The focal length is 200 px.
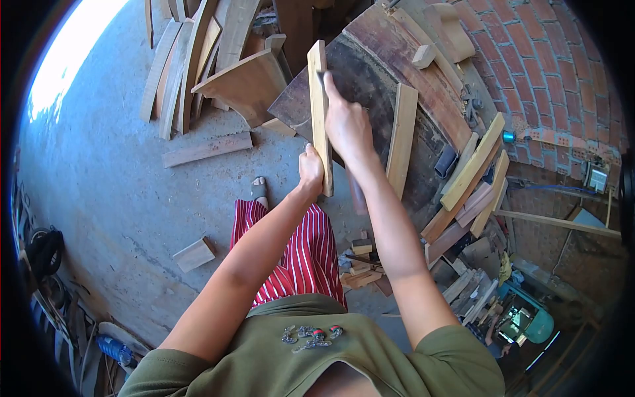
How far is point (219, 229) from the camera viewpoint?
3.665 ft

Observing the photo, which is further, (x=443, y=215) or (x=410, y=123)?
(x=443, y=215)

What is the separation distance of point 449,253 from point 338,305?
536 mm

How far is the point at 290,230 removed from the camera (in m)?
0.337

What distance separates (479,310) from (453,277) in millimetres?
506

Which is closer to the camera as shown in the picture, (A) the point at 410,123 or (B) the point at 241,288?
(B) the point at 241,288

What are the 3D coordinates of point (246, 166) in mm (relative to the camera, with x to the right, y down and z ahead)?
(-434, -192, 1071)

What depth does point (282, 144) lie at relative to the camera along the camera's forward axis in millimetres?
1098

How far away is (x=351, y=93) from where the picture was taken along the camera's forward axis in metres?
0.418

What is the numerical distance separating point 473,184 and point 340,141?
22.65 inches

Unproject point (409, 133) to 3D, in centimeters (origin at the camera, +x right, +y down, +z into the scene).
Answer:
(21.7, -16.8, 46.4)

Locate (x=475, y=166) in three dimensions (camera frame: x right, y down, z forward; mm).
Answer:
(490, -109, 514)

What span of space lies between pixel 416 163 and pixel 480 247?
4.936 feet

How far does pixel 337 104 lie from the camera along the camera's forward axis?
0.953ft

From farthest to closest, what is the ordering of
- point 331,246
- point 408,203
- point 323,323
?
point 331,246
point 408,203
point 323,323

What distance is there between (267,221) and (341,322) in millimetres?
188

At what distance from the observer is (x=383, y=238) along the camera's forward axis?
303mm

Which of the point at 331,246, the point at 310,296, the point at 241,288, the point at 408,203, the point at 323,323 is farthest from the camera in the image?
the point at 331,246

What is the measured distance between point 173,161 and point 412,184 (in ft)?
3.731

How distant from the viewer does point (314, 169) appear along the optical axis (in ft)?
1.286

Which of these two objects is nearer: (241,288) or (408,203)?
(241,288)

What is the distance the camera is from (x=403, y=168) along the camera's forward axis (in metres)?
0.493

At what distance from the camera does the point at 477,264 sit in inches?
62.94
